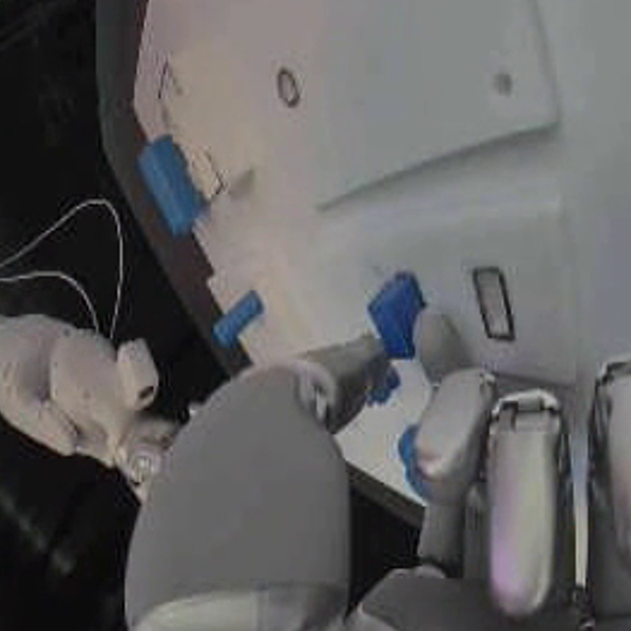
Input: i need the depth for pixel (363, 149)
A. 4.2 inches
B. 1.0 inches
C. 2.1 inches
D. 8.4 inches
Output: A
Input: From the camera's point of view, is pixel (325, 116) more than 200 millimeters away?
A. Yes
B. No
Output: B
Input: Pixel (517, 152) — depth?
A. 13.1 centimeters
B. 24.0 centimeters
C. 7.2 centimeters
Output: C
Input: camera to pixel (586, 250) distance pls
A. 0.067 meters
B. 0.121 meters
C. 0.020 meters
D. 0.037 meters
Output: A
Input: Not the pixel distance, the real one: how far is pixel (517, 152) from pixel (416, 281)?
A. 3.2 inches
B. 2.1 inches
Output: B
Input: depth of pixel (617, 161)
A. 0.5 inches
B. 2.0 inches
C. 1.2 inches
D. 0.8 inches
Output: B
